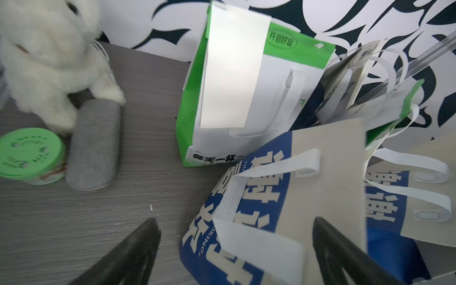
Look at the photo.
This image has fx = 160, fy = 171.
Query: The grey case at (93, 146), left or right of the fingertips, and how much?
Result: Left 0.216 m.
Query: How much should the hand move in the plane normal to the approach direction to point right at the green-and-white bag at (279, 103)?
Result: Right 0.070 m, up 0.022 m.
Query: I'd like the distance from the camera to the green-and-white bag at (279, 103).
Result: ~0.240 m.
Query: How far must I push the gripper forward so the fingertips line up with the grey case at (93, 146)?
Result: ~0.153 m.
